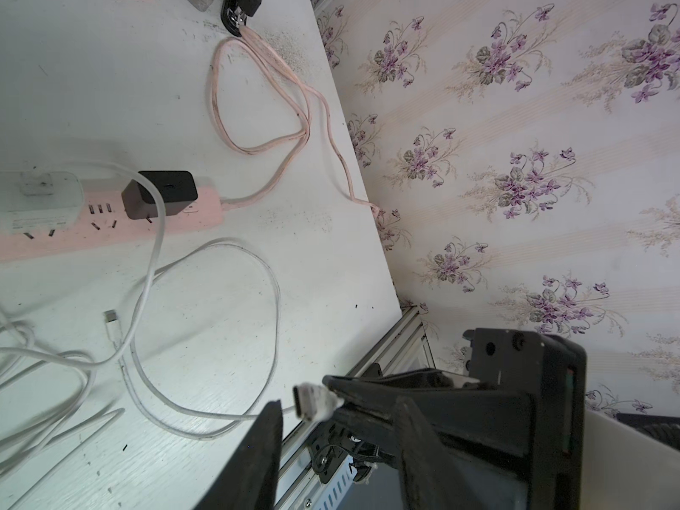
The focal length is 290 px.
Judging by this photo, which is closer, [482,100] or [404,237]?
[482,100]

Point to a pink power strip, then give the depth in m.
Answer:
[83, 230], 0.249 m

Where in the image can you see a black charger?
(179, 189)

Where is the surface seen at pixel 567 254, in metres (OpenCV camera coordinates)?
(0.419, 0.000, 0.525)

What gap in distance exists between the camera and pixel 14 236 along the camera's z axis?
21.8cm

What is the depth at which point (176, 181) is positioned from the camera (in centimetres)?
26.4

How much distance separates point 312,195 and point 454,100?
342 mm

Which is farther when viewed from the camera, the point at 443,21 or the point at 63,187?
the point at 443,21

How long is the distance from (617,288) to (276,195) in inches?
23.67

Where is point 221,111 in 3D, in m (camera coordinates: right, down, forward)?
(-0.166, -0.189, 0.401)

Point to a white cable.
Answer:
(277, 305)

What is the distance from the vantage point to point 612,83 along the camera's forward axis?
1.427 feet

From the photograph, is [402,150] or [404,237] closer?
[402,150]

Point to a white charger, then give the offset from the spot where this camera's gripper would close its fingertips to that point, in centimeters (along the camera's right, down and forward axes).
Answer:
[34,202], offset (-20.1, -8.2, 9.2)

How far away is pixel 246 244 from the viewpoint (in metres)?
0.397

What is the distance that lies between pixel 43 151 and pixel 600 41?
722 mm

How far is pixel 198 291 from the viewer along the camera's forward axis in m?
0.340

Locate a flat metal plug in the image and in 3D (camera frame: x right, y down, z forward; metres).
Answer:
[306,400], at (-0.012, 0.050, 0.106)

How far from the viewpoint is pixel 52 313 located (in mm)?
247

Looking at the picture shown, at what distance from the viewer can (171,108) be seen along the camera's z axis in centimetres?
35.1

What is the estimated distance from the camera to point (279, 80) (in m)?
0.494

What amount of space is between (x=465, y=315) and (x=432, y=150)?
36.3 cm
